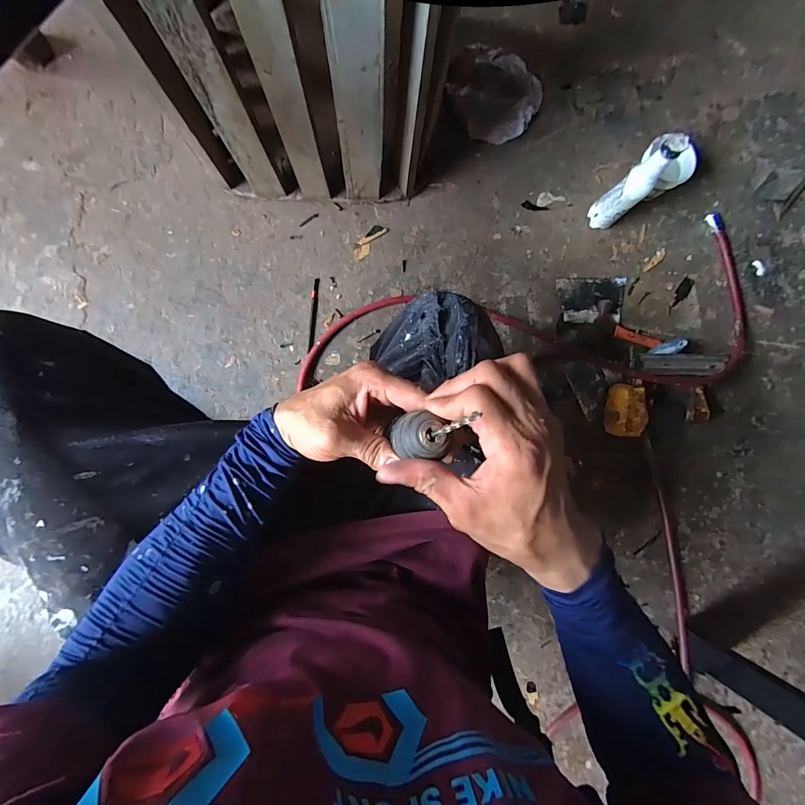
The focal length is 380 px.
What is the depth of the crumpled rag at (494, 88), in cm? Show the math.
Opposite edges: (494, 48), (494, 145)
Actual span ≈ 19.3 cm
Span in pixels = 145 - 48 = 97 px
Distance = focal length × actual span / span in pixels = 380 × 19.3 / 97 = 75.6 cm
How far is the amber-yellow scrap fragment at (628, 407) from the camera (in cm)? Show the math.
Opposite edges: (625, 383), (625, 437)
Actual span ≈ 10.5 cm
Span in pixels = 437 - 383 = 54 px
Distance = focal length × actual span / span in pixels = 380 × 10.5 / 54 = 73.9 cm
